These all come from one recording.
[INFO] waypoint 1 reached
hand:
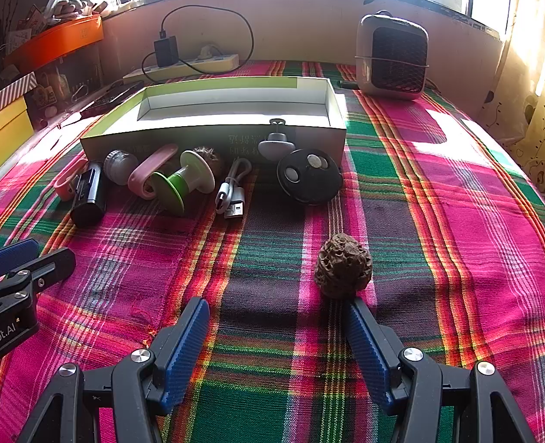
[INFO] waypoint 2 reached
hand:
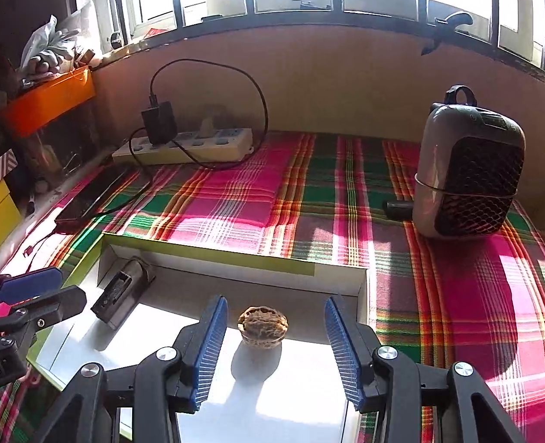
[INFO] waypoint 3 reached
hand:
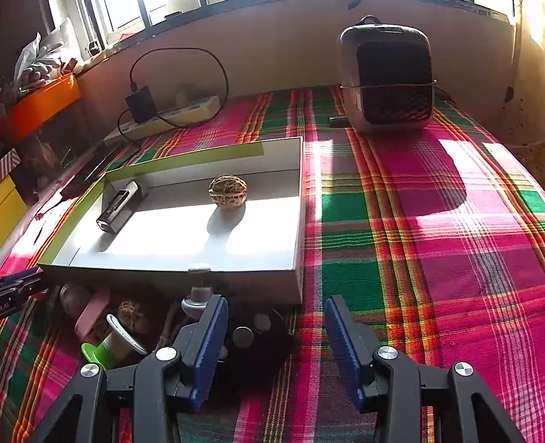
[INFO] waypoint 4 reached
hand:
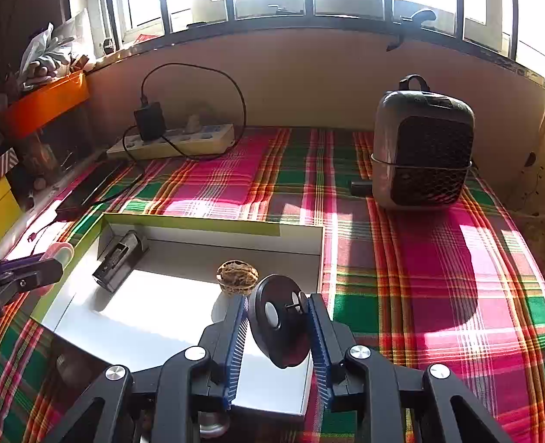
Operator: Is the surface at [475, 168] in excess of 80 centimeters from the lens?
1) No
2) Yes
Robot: 1
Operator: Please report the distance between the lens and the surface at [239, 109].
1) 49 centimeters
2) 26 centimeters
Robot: 1
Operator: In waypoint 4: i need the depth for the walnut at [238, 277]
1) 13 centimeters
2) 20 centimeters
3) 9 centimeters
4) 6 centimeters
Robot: 2
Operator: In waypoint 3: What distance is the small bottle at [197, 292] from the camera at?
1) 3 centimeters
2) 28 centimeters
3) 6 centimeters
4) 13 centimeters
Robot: 4
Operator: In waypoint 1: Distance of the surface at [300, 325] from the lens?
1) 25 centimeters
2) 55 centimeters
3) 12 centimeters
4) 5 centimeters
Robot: 3
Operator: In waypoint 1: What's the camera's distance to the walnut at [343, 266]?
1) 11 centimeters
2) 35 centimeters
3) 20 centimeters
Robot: 1
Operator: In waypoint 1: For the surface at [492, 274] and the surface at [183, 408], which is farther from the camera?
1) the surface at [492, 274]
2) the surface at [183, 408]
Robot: 1
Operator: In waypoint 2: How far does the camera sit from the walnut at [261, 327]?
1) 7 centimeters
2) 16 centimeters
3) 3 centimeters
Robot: 2
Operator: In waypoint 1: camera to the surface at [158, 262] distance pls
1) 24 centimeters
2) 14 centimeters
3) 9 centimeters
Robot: 2
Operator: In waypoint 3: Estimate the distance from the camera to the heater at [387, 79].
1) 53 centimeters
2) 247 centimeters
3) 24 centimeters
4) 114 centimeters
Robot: 3
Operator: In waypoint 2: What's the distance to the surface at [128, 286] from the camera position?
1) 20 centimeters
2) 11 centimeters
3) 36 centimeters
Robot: 1
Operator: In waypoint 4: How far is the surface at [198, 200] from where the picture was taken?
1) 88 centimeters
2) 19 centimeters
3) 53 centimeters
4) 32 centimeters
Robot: 4
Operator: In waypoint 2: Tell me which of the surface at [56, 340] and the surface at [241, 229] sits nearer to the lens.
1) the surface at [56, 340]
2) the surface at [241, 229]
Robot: 1
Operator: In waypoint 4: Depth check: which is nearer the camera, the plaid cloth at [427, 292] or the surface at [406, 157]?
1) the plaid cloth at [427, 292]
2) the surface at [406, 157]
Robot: 1
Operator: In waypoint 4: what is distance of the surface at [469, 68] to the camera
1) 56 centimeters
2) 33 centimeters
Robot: 2
